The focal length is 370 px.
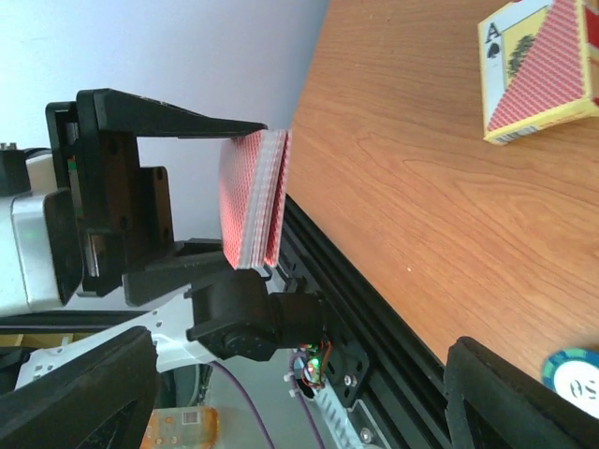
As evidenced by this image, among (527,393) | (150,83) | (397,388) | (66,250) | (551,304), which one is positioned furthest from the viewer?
(150,83)

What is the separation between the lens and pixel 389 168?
0.36 metres

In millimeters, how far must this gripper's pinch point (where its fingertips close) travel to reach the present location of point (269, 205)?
81

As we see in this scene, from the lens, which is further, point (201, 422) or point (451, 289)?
point (201, 422)

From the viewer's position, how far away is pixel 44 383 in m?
0.06

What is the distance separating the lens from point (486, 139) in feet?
0.82

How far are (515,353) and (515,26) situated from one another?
0.21m

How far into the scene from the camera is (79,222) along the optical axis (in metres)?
0.18

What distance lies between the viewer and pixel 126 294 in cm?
18.7

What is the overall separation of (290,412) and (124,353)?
1.466 feet

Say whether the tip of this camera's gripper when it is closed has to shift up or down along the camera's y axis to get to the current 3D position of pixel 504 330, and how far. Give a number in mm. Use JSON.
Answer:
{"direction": "down", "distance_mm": 37}

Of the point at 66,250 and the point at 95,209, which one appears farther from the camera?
the point at 95,209

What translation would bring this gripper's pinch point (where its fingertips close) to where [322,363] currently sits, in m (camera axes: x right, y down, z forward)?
(0.023, 0.119, 0.304)

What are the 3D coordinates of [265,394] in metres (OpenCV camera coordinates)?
(-0.052, 0.254, 0.543)

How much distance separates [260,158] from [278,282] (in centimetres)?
40.1

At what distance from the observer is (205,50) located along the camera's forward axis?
0.53 metres

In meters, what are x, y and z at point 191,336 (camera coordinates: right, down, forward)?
(-0.101, 0.104, 0.339)

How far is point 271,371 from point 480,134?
422 mm

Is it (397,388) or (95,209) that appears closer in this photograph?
(95,209)

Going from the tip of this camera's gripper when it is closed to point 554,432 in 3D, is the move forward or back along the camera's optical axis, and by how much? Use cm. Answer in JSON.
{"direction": "back", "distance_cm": 4.0}

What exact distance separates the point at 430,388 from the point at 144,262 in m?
0.24

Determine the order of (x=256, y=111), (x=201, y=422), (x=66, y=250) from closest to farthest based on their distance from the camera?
(x=66, y=250) < (x=256, y=111) < (x=201, y=422)

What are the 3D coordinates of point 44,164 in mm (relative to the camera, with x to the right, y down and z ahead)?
(-115, -27, 163)

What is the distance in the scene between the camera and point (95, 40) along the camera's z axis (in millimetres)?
482

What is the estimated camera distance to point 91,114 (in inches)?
6.69

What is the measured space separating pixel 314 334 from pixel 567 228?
0.862 feet

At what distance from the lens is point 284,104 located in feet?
2.01
